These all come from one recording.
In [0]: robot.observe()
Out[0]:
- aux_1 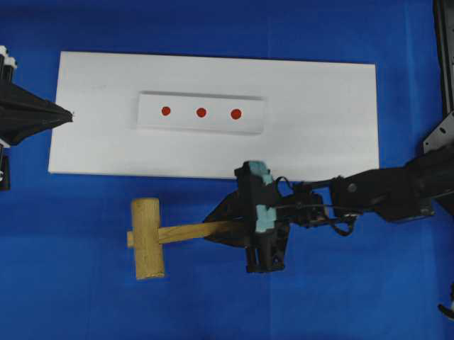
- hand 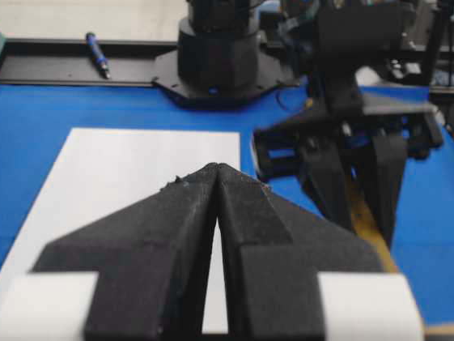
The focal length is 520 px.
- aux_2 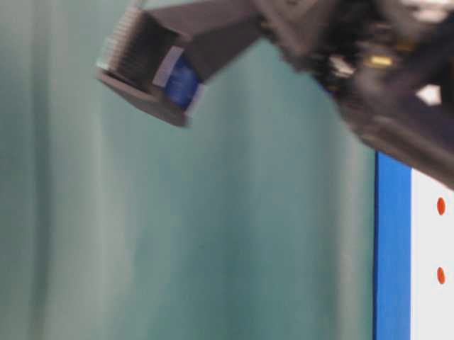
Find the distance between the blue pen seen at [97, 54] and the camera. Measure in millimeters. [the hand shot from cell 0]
860 mm
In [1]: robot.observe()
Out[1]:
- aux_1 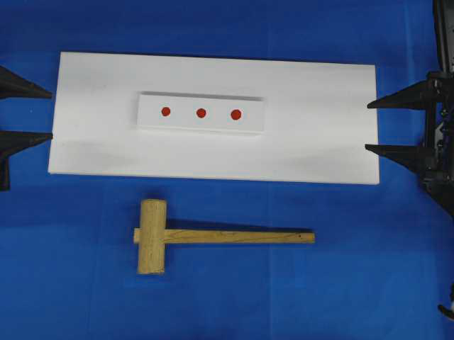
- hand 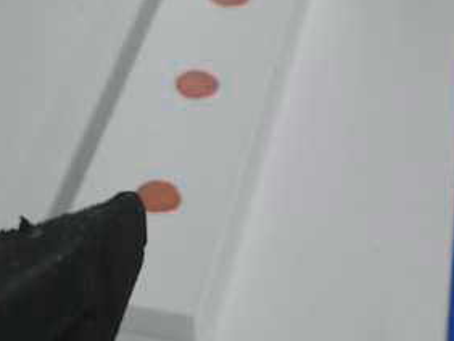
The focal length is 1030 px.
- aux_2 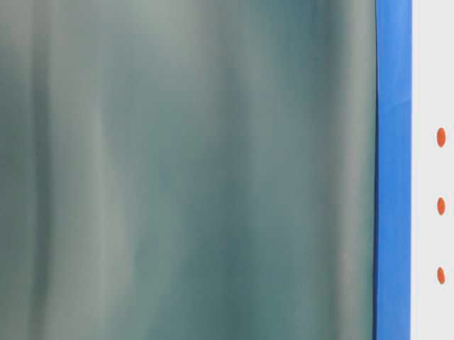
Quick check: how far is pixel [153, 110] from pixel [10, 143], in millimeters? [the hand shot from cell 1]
62 mm
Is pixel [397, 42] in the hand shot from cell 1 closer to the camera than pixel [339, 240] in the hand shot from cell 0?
No
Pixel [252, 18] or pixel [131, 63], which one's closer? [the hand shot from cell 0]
Pixel [252, 18]
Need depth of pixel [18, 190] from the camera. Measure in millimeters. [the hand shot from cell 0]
577 mm
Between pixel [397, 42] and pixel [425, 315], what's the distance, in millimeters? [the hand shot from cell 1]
156 mm
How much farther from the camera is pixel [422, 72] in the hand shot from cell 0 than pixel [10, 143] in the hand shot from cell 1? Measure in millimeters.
421 mm
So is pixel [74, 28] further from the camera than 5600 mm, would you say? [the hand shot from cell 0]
No
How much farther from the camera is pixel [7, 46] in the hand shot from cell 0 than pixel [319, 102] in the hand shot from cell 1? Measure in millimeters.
443 mm
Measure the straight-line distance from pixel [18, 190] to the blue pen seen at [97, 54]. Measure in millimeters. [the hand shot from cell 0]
358 mm
